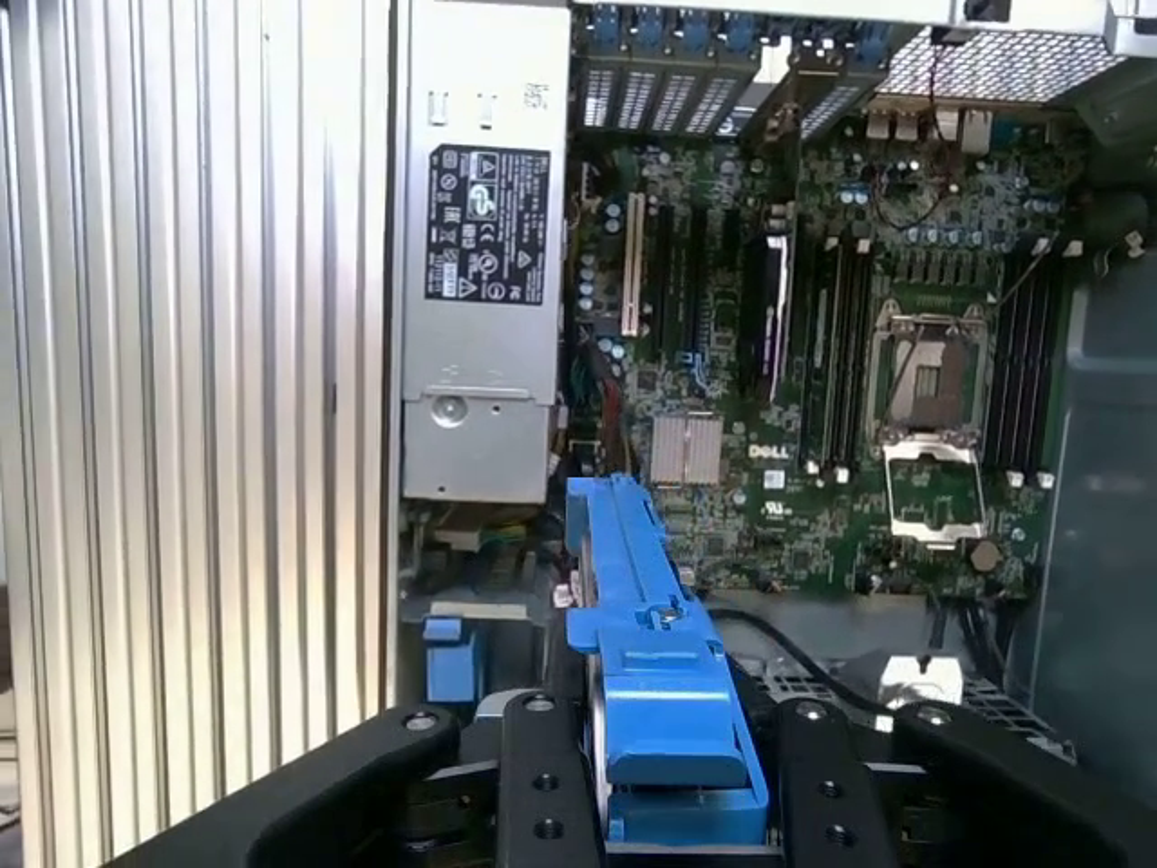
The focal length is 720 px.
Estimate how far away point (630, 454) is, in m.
0.439
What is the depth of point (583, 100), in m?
0.394
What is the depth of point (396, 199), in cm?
30.6
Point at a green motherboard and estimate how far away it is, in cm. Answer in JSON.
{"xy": [778, 330], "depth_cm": 39.2}
